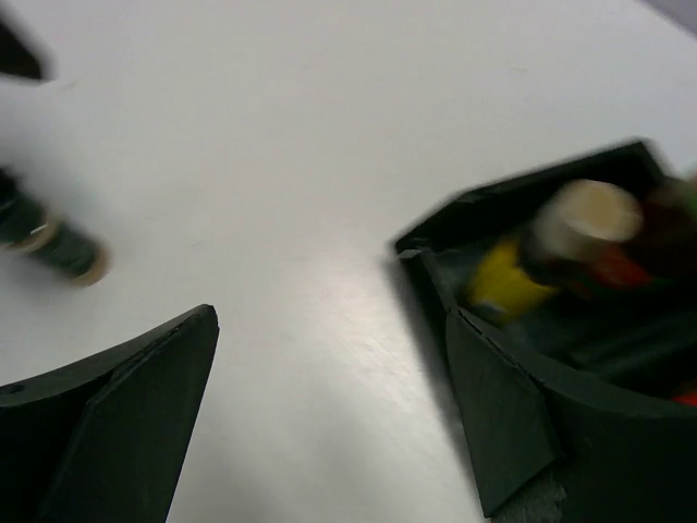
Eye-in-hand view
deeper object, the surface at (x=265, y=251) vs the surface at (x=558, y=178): The surface at (x=265, y=251).
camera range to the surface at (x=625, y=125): 38 cm.
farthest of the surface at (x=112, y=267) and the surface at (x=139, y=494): The surface at (x=112, y=267).
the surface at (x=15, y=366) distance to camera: 29 cm.
